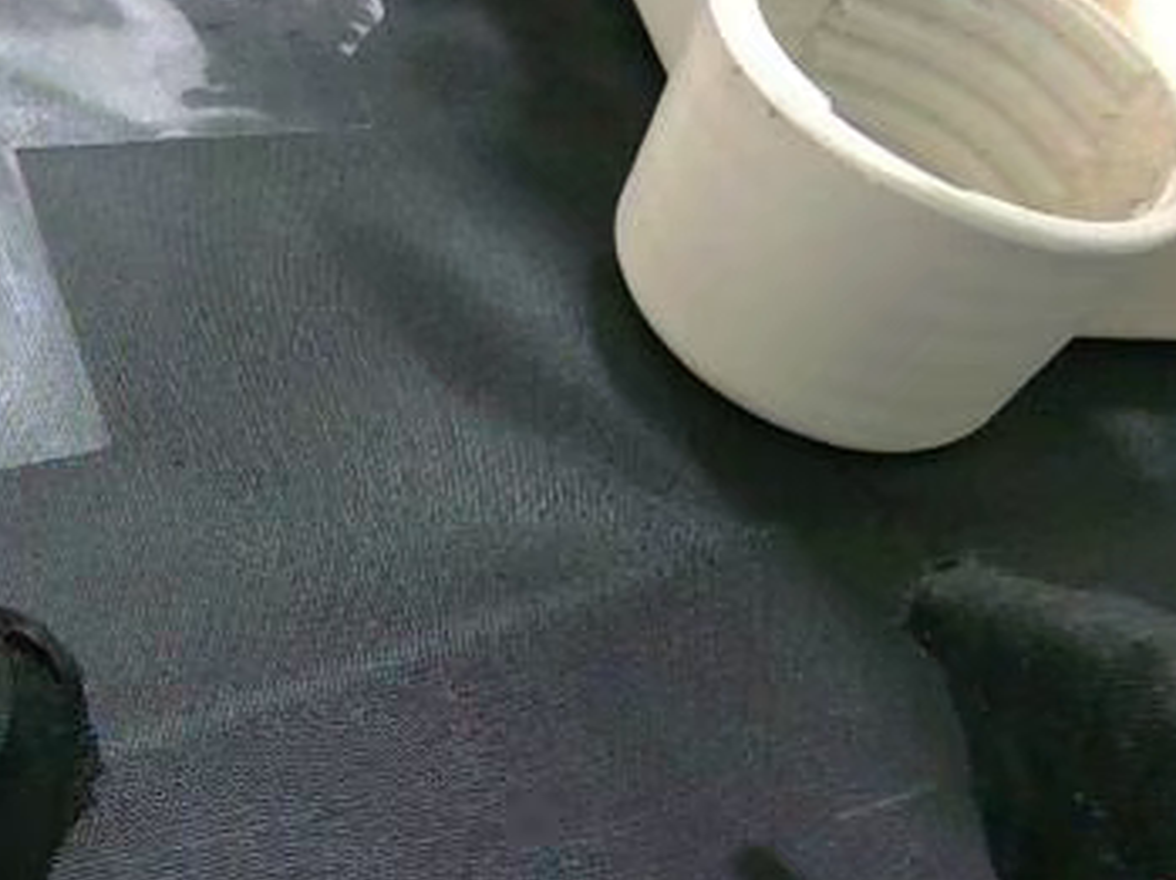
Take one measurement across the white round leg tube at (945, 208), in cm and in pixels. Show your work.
True size: about 5.7 cm
Edge pixels: (665, 99), (1123, 277)
Apparent size = sqrt((1123 - 665)^2 + (277 - 99)^2) = 491 px
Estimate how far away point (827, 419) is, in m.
0.174
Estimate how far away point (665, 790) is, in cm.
14.9
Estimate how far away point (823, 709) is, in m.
0.161
